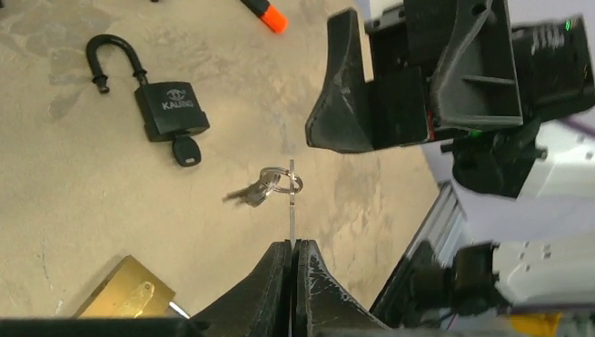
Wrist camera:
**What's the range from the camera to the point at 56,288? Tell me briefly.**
Seen from the camera, the point at 56,288 lies at a depth of 27.7cm.

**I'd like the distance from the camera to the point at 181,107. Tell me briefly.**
In camera coordinates, the point at 181,107 has a depth of 35.9cm.

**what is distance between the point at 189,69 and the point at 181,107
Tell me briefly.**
The segment joining the point at 189,69 and the point at 181,107 has a length of 7.1cm.

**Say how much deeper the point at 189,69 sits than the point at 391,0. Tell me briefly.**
The front-to-back separation from the point at 391,0 back to the point at 189,69 is 13.3cm.

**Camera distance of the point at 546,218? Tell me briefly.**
The point at 546,218 is at a depth of 72.8cm.

